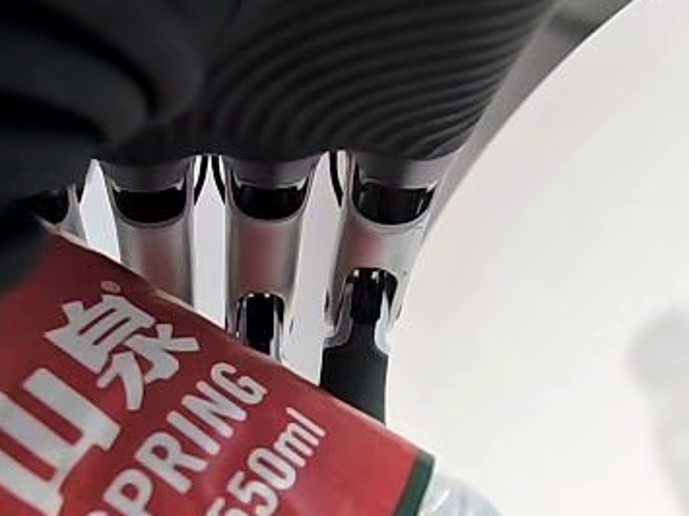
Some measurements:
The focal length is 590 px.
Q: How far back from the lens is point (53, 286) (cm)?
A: 7.9
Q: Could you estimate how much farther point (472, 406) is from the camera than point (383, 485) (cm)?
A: 33.2
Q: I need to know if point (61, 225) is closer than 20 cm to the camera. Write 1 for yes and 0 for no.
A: 1
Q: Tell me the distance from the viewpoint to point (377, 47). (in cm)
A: 7.0
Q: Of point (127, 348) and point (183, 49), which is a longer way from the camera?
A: point (127, 348)
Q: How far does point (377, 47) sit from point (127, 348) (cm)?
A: 4.8
